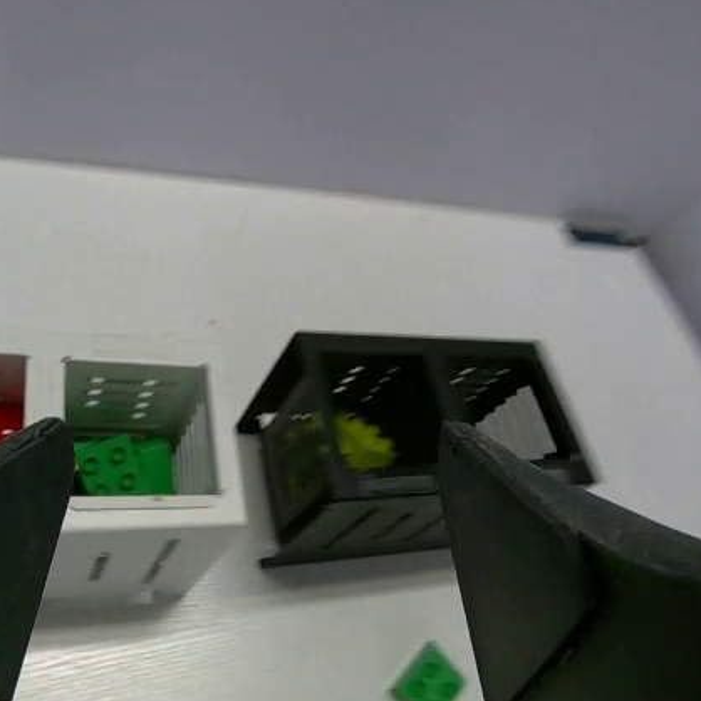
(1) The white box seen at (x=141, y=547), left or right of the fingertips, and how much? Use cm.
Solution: left 6.1
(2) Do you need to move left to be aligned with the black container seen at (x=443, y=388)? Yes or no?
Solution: no
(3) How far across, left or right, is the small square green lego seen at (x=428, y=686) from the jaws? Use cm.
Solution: right 10.3
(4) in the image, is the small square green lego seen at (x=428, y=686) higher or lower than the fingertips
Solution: lower
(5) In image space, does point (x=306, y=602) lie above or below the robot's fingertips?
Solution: below
